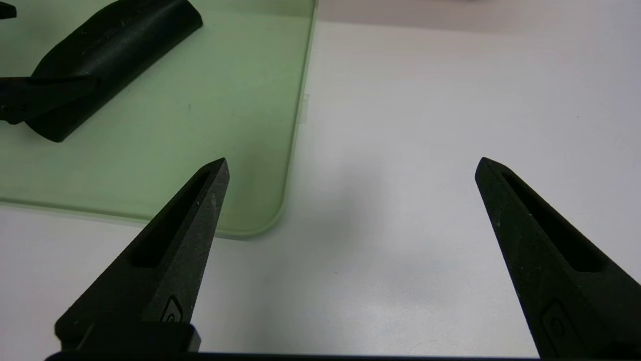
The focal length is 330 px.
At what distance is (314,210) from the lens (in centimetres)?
27.8

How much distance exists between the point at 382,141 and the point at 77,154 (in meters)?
0.282

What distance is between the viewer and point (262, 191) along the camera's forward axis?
283 millimetres

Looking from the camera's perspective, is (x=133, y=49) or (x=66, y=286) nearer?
(x=66, y=286)

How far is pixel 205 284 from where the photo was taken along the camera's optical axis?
0.265 meters

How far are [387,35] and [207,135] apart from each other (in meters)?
0.202

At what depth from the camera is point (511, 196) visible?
91 mm

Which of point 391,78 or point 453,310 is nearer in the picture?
point 453,310

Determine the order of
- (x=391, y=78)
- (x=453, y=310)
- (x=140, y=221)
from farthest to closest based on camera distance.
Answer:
1. (x=391, y=78)
2. (x=140, y=221)
3. (x=453, y=310)

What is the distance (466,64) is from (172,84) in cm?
28.7

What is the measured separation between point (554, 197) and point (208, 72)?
0.335 meters

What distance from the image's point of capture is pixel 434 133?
0.294 meters

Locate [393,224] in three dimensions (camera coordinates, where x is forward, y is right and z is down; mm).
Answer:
(272, 59, 35)

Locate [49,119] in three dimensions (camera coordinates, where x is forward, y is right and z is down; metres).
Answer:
(0.278, -0.236, -0.054)

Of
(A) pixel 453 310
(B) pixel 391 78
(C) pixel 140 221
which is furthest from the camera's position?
(B) pixel 391 78

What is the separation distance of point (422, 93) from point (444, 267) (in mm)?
159

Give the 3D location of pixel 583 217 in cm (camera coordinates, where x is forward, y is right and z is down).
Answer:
(26.7, 21.6, 2.9)

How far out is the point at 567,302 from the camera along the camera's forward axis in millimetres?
66

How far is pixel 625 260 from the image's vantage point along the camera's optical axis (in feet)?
0.841

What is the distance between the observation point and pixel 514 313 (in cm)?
24.9

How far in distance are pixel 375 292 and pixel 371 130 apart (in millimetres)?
141

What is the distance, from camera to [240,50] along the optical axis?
325mm

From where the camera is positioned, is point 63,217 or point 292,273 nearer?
point 292,273
